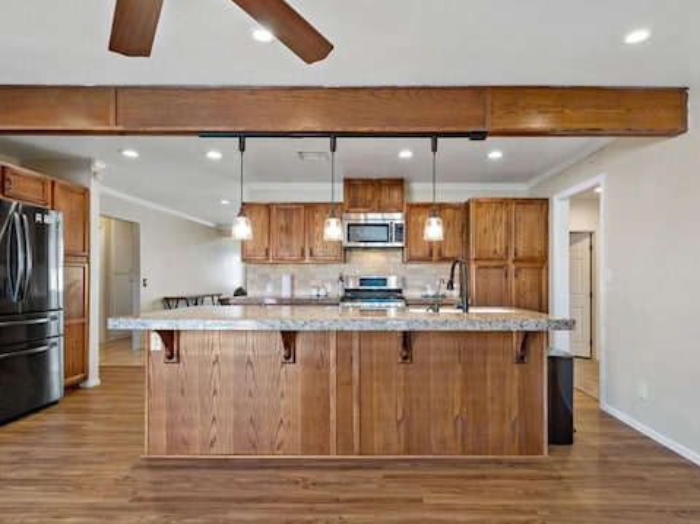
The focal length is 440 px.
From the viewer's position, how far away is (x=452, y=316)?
2.77 meters

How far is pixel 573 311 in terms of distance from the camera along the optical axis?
6.41m

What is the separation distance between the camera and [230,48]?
255 centimetres

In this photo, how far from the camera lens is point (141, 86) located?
3.06 m

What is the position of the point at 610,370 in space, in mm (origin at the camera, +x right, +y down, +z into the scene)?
(2322, 964, 3776)

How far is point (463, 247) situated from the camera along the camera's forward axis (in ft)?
18.1

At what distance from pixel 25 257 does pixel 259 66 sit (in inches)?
103

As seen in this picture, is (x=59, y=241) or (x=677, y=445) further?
(x=59, y=241)

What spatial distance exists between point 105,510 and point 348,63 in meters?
2.77

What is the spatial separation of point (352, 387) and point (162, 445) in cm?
129

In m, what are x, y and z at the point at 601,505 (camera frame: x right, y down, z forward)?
(1.32, 1.28, 2.20)

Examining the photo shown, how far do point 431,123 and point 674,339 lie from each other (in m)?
2.26

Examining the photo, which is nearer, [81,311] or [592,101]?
[592,101]

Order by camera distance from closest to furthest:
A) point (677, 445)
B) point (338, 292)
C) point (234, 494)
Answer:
point (234, 494) < point (677, 445) < point (338, 292)

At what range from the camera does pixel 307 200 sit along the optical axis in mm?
5985

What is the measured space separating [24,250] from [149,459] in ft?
6.97

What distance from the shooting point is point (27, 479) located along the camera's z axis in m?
2.66

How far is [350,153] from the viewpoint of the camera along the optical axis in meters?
4.47

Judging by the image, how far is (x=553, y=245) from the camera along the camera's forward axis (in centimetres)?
508

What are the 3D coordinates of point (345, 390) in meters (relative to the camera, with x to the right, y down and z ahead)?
(-0.02, 0.85, 2.87)

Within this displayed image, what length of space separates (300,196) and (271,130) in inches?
117

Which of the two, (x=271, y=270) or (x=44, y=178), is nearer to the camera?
(x=44, y=178)

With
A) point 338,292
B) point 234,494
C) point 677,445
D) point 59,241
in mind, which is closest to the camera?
point 234,494
